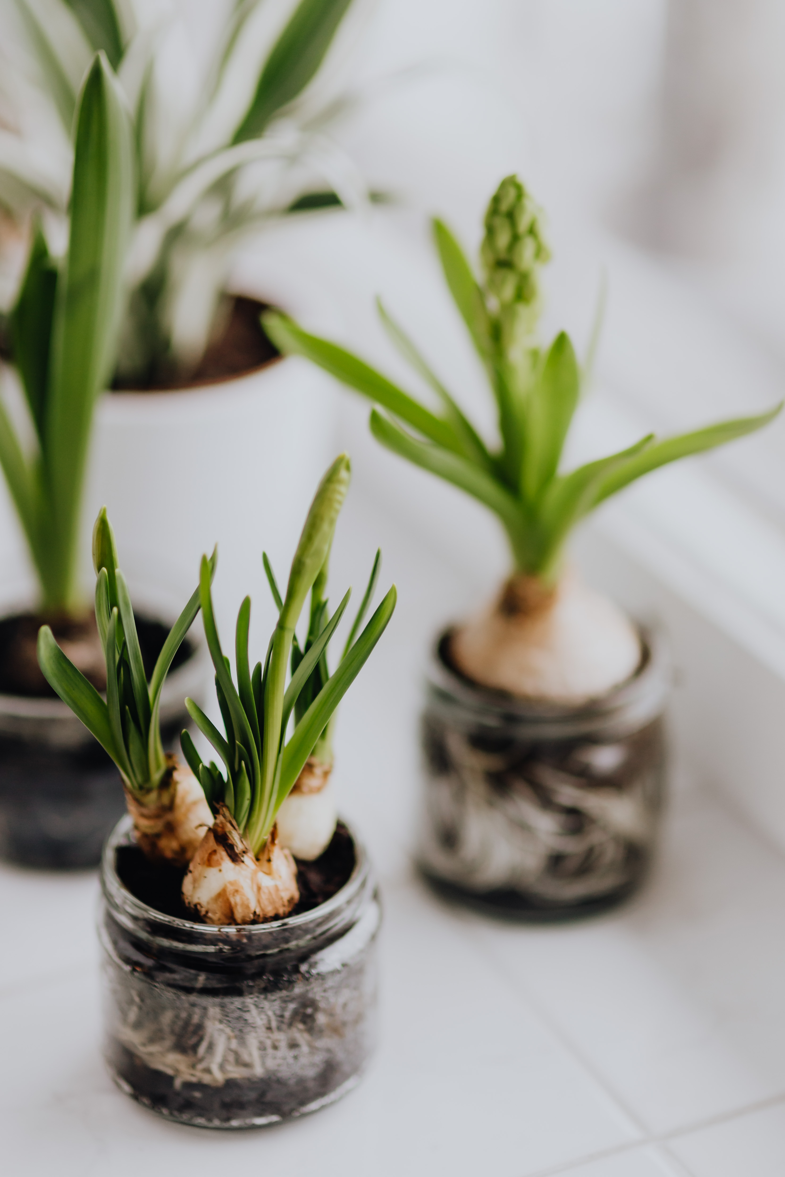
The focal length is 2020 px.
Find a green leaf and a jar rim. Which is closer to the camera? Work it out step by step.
Green leaf: at (86, 303), depth ~ 61.8 cm
Jar rim: at (228, 932), depth ~ 53.3 cm
Comparison: 53.3 < 61.8
Closer to the camera: jar rim
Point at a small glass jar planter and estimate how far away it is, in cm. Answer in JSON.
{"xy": [238, 1002], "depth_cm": 53.8}
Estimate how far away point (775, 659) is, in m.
0.69
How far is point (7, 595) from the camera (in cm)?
72.1
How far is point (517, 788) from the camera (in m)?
0.63
